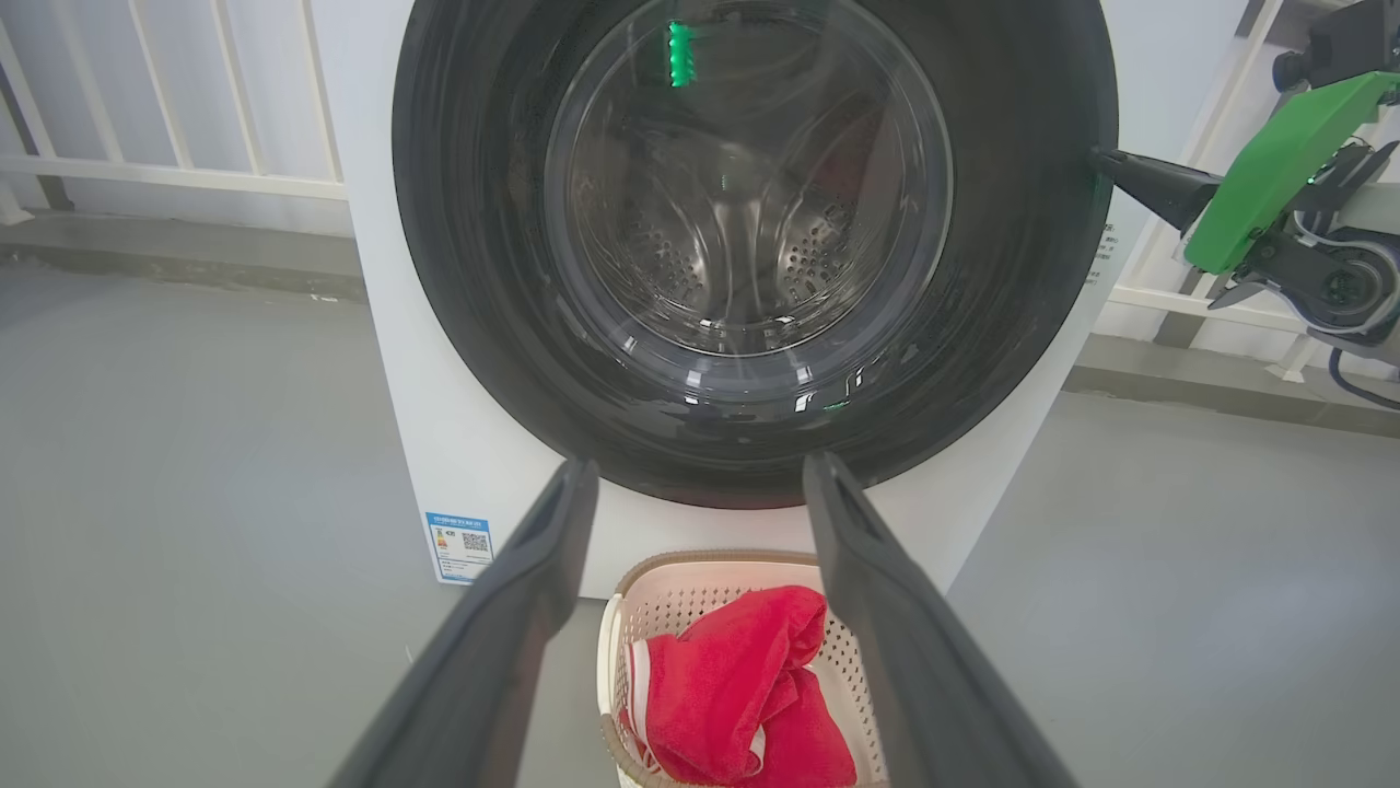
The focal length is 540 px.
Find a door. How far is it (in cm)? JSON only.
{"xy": [701, 470], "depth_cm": 48.5}
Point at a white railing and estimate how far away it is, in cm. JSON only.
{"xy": [164, 176], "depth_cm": 132.6}
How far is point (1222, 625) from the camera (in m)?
0.761
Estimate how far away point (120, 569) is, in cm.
64.4
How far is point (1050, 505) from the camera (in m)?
0.962
